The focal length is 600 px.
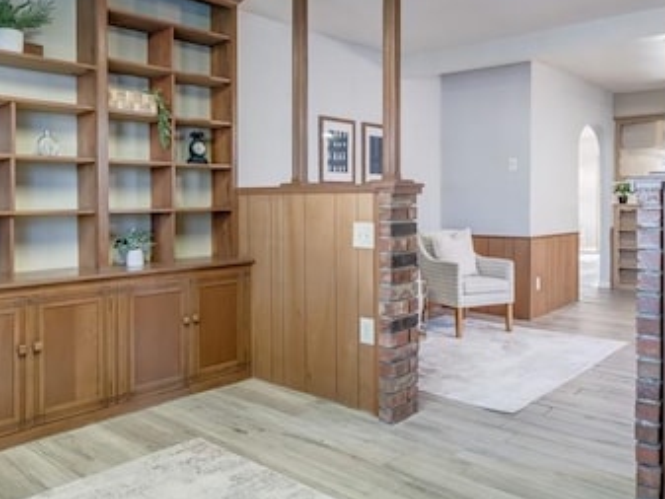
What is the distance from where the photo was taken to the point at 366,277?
3.39 metres

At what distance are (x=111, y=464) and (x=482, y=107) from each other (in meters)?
5.07

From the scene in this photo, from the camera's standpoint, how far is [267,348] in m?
3.99

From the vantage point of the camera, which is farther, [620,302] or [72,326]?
[620,302]

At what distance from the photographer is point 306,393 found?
3759 millimetres

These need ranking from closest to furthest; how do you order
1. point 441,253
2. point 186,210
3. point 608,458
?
1. point 608,458
2. point 186,210
3. point 441,253

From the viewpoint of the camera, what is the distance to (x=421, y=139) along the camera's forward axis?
644cm

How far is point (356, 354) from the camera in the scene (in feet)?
11.4

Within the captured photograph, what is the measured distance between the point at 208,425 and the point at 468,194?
13.8 feet

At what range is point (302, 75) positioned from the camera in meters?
3.91

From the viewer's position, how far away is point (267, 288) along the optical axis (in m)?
3.96

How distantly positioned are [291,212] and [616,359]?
2.69 m

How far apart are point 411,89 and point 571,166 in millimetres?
2053

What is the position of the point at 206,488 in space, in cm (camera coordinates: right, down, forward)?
(-53, 98, 250)

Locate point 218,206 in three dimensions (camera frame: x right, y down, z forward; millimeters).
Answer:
(-799, -306, 4075)

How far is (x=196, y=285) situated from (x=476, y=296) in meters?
2.55

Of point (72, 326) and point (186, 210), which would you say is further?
point (186, 210)

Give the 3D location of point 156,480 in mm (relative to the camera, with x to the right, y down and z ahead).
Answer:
(-754, 978, 2565)

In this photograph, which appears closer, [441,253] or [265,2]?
[265,2]

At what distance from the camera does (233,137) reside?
4056 mm

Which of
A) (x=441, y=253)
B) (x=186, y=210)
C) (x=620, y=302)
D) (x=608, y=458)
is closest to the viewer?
(x=608, y=458)

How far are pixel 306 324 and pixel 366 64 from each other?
308 centimetres

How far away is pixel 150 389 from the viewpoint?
3.48 m
